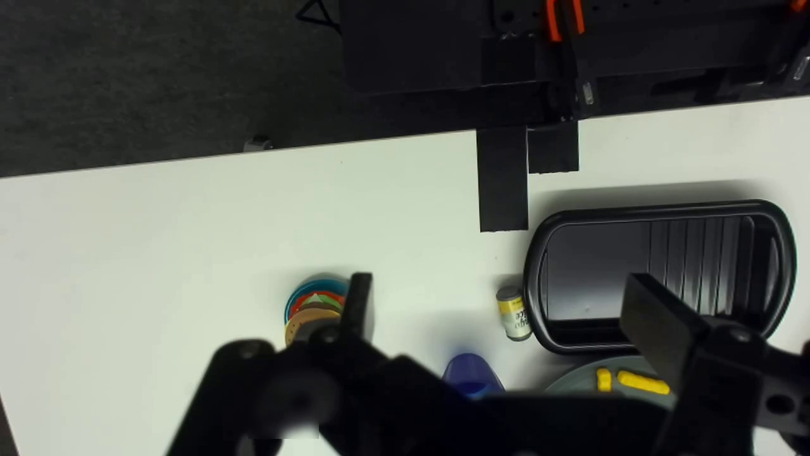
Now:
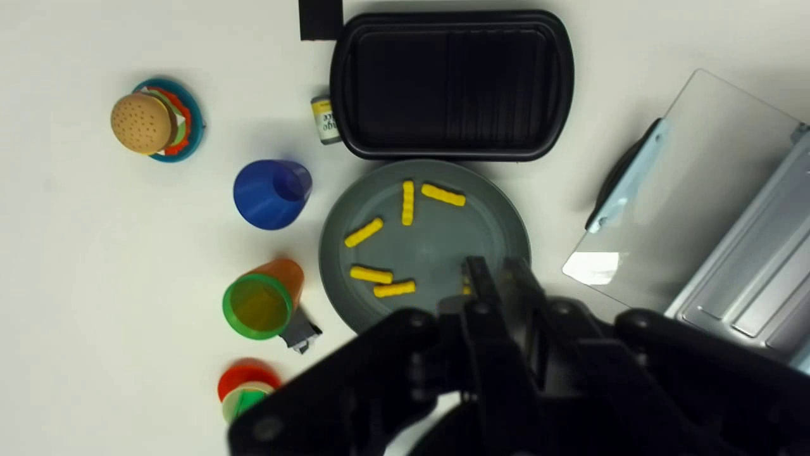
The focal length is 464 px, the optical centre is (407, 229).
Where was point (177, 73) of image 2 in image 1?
[342, 270]
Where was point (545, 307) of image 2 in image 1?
on the gripper
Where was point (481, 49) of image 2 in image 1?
[686, 235]
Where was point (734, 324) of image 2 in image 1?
out of view
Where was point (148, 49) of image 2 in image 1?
[312, 247]
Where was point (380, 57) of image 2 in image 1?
[573, 247]
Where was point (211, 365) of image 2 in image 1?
out of view
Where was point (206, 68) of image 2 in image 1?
[376, 263]
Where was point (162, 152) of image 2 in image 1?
hidden
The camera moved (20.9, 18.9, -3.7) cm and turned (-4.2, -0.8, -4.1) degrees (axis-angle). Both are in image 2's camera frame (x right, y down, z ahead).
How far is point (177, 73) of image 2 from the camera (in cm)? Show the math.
Same point in image 1: (342, 270)
Lens distortion: small
With the camera's turn undone = (342, 270) rotated by (4.2, 0.8, 4.1) degrees = (347, 231)
Disparity in x = 347 − 177 = 170 px
Pixels from centre = 347 − 407 = -60 px
Depth = (focal length × move right − pixels from centre × move ahead) ÷ disparity = (464 × 20.9 − (-60) × (-3.7)) ÷ 170 = (9697.6 − 222) ÷ 170 = 9475.6 ÷ 170 = 55.7 cm
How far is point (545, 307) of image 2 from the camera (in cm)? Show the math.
Same point in image 1: it moves with the camera, so can't triangulate
Estimated depth ≈ 13.0 cm
